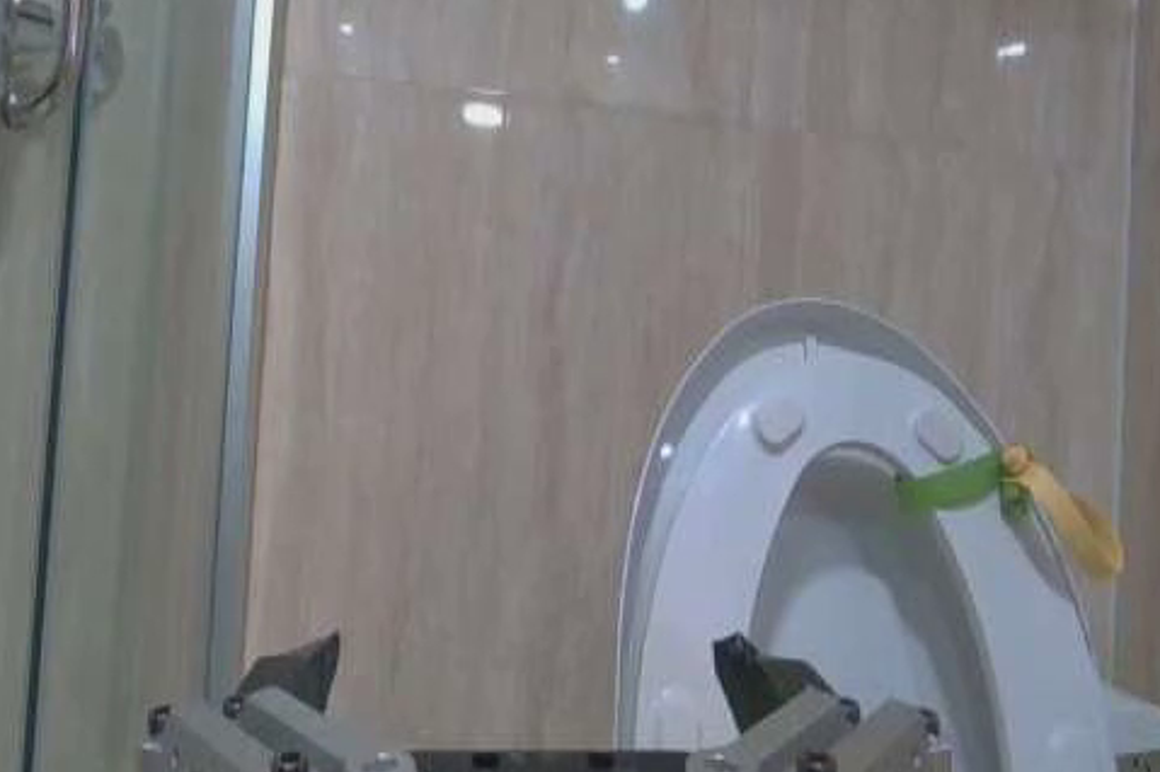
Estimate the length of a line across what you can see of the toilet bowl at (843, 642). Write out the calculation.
Physical size ≈ 36.0 cm
Edges: (618, 642), (1086, 642)
Size in pixels = 1086 − 618 = 468 px
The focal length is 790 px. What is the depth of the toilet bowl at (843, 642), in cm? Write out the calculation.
Depth = focal length × physical size ÷ size in pixels = 790 × 36.0 ÷ 468 = 60.8 cm
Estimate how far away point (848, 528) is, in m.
0.686
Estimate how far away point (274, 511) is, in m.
0.950
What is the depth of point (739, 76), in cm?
96.5
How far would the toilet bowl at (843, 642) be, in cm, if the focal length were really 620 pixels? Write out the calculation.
Depth = focal length × physical size ÷ size in pixels = 620 × 36.0 ÷ 468 = 47.7 cm
